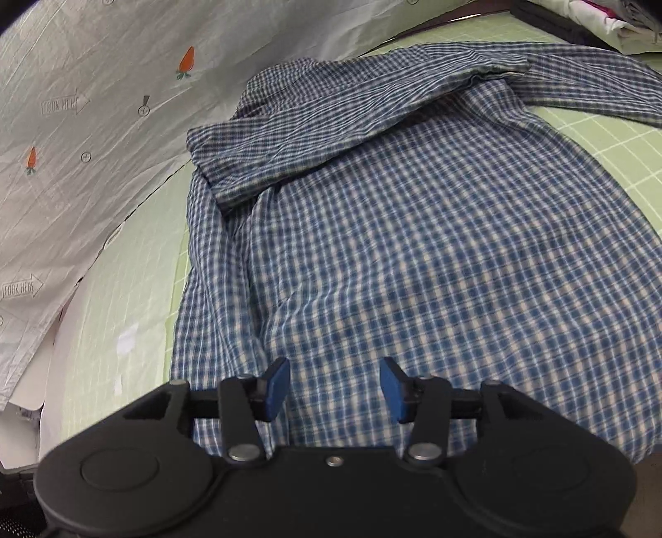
(1) Let me know the depth of point column 77, row 318. In centimeters, please. Answer in a sentence.
Solution: The distance from the camera to point column 77, row 318 is 56.0 centimeters.
(2) Of point column 507, row 299 and point column 308, row 149, which lies nearer to the camera? Answer in a sentence.
Solution: Depth-wise, of point column 507, row 299 and point column 308, row 149, the nearer is point column 507, row 299.
(3) Is point column 462, row 132 out past 10 centimeters from the camera?
Solution: Yes.
(4) How far does point column 507, row 299 sit from point column 77, row 318? In centimeters, please. Answer in a sentence.
Solution: distance from point column 77, row 318 to point column 507, row 299 is roughly 85.2 centimeters
(5) How far does point column 308, row 149 sit from point column 462, row 132? In centimeters, please. Answer in a sentence.
Solution: The vector from point column 462, row 132 to point column 308, row 149 has a length of 17.0 centimeters.
